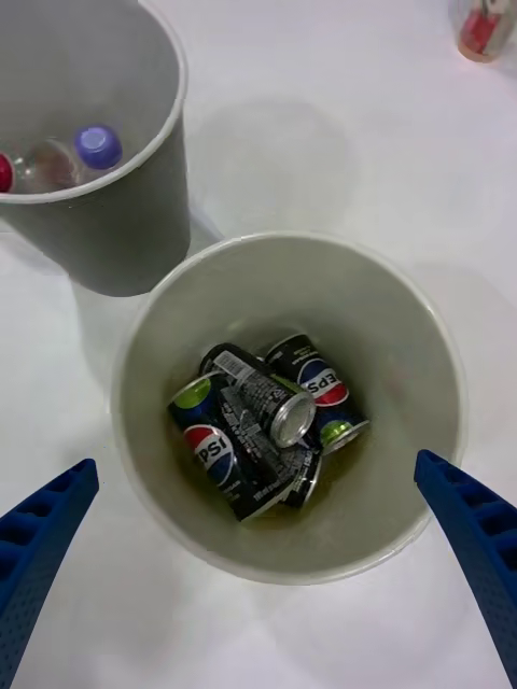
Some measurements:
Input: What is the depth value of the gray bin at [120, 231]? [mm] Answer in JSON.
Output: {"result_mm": 356}
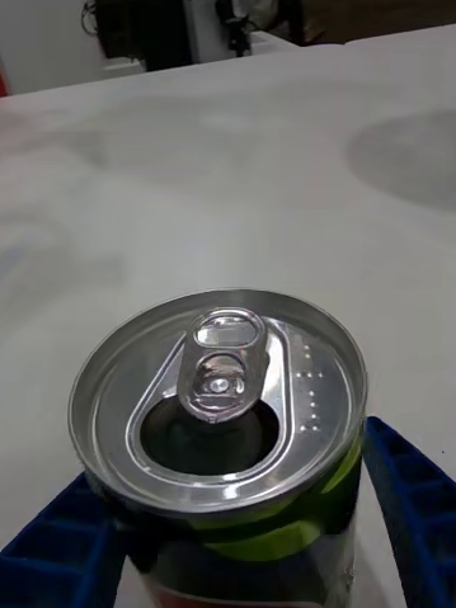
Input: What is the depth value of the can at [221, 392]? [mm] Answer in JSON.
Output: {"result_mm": 87}
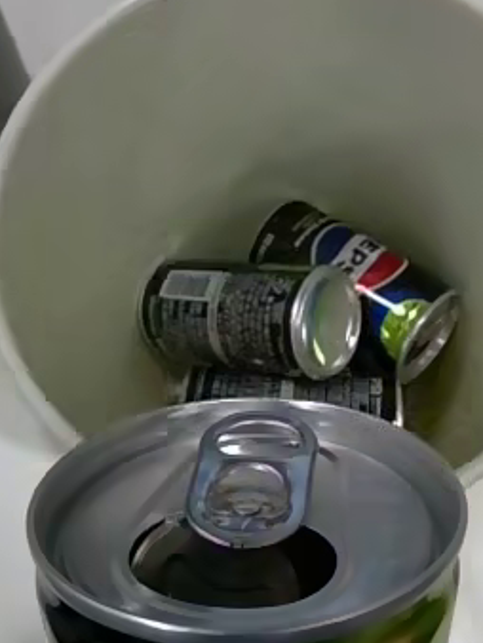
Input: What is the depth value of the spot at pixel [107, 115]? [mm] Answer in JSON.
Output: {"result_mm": 311}
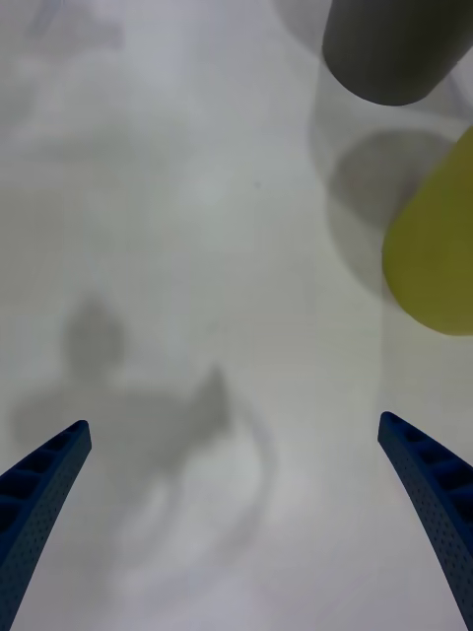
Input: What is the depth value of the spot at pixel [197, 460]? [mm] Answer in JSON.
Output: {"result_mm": 339}
